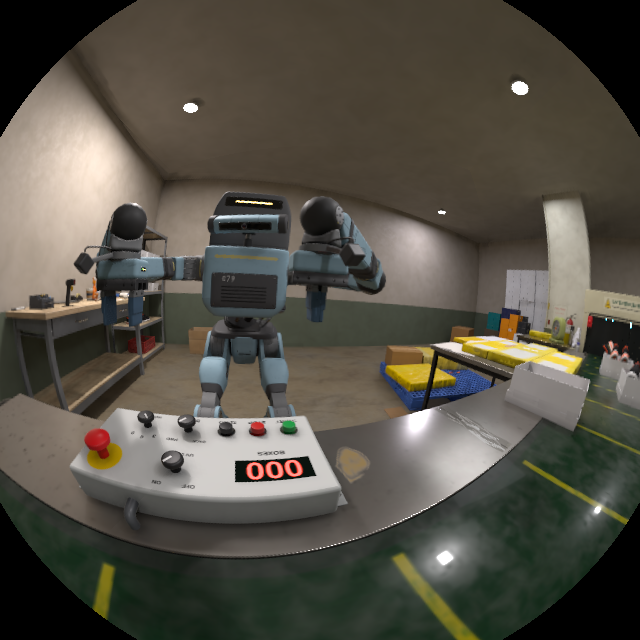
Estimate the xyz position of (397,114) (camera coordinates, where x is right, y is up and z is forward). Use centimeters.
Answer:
(79.8, 211.7, 148.6)

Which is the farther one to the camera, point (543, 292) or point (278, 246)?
point (543, 292)

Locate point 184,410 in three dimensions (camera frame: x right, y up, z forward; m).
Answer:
(-1.149, -0.767, 1.531)

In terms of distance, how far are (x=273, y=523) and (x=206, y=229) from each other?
4002 mm

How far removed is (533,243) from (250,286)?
647.1 centimetres

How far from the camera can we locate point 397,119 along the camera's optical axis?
156.7 centimetres

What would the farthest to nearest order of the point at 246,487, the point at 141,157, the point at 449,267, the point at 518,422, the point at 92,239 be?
the point at 449,267 → the point at 141,157 → the point at 92,239 → the point at 518,422 → the point at 246,487

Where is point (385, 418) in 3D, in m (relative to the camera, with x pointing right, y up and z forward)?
(0.575, -0.864, 1.759)

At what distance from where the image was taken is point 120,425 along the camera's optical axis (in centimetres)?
22.5

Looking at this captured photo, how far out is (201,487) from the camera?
0.176 m

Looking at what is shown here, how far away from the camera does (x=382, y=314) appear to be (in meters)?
4.464

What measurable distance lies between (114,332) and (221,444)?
3083 millimetres

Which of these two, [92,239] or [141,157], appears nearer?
[92,239]

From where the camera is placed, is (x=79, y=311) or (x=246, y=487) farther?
(x=79, y=311)

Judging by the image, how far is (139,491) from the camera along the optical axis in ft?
0.447

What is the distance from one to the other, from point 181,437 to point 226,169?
12.857 feet

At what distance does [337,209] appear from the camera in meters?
0.335

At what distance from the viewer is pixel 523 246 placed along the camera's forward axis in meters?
3.797

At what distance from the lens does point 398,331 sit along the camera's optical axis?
15.274ft

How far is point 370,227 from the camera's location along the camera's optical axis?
161.87 inches

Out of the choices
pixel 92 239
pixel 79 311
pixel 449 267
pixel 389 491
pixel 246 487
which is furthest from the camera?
pixel 449 267

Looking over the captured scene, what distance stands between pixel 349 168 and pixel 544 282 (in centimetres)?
442.9

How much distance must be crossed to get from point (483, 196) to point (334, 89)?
3.026 m
